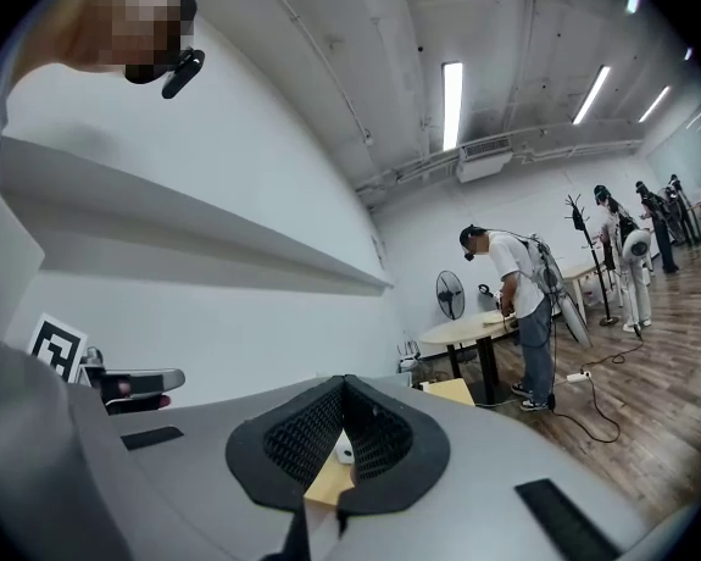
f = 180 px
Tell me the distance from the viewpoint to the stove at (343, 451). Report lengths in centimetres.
Approximately 37.7 cm.

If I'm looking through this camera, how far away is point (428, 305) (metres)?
Looks like 3.193 m.

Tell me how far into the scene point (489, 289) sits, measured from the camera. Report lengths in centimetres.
I'd estimate 255.9 cm.

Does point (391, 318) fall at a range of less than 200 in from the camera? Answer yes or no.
yes

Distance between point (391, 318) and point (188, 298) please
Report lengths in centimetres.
Just about 270.1 cm.

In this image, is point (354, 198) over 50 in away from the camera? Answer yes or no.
yes

